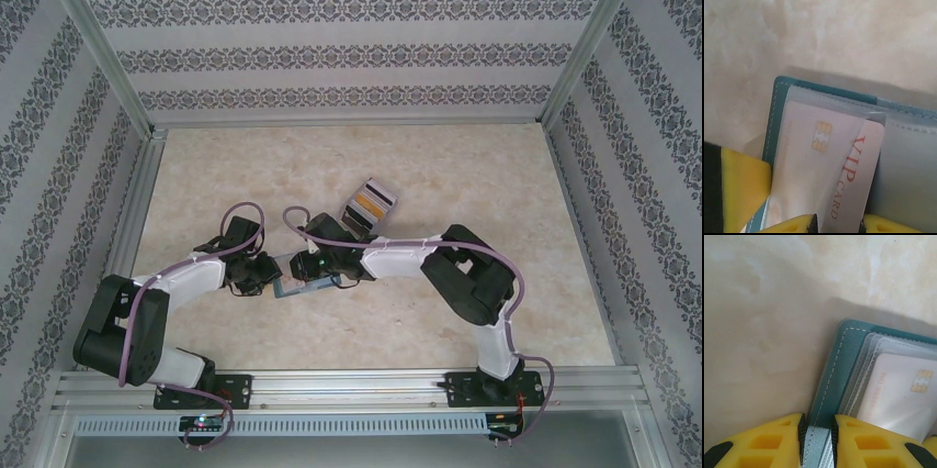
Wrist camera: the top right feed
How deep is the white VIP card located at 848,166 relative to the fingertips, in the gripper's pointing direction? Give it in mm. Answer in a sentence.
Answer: The approach depth from the fingertips to the white VIP card located at 848,166 is about 19 millimeters.
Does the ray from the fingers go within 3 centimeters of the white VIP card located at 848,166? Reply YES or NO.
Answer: YES
